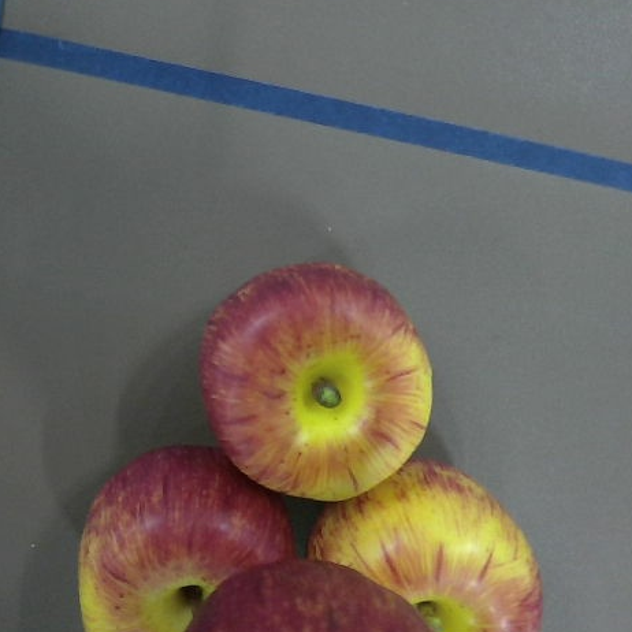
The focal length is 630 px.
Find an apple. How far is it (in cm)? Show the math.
Position in the image: (318, 370)
Endpoints: (261, 273), (368, 487)
Span in the image = sqrt((368 - 261)^2 + (487 - 273)^2) = 239 px
Physical span ≈ 6.8 cm
Depth = focal length * physical span / span in the image = 630 * 6.8 / 239 = 17.9 cm
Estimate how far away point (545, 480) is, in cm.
24.1
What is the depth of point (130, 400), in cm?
23.2
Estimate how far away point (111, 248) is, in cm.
22.6
